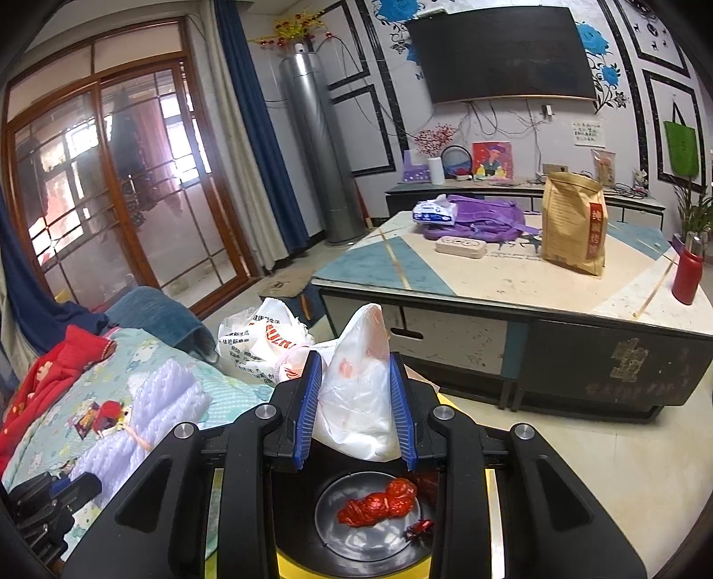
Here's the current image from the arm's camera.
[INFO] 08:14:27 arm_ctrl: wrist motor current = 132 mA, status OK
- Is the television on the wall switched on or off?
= Off
- How far does the plastic bag near [361, 383] lie from the point of view of this shot, in meters? Digits only.
= 0.11
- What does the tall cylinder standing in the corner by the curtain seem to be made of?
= Shiny grey metal
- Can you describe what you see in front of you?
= My two gripper jaws are holding a white plastic bag above a dark container with red items in it, in a lived-in room with a bed, a low table, a wall-mounted screen and glass sliding doors.
- Compare the depth of point [375, 195] and point [466, 111]; which is closer to the camera?
= point [466, 111]
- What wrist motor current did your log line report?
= The log line reported a wrist motor current of 132 mA.
